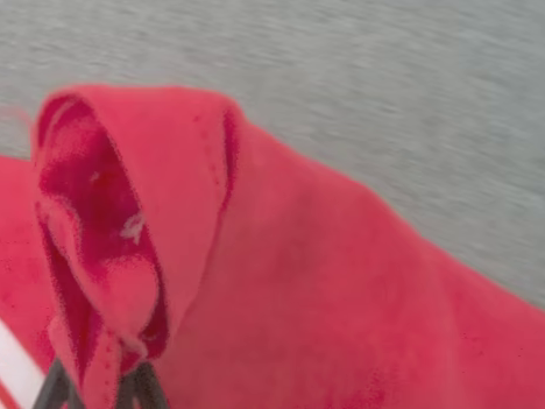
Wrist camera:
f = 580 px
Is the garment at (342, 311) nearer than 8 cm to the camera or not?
no
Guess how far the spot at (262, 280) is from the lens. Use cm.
about 15.7 cm
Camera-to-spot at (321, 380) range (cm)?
about 16.1 cm
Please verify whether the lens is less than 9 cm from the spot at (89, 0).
no
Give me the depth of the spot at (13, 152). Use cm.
about 19.1 cm
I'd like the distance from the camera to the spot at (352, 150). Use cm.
about 20.6 cm
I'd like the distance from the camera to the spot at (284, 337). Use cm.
about 15.9 cm
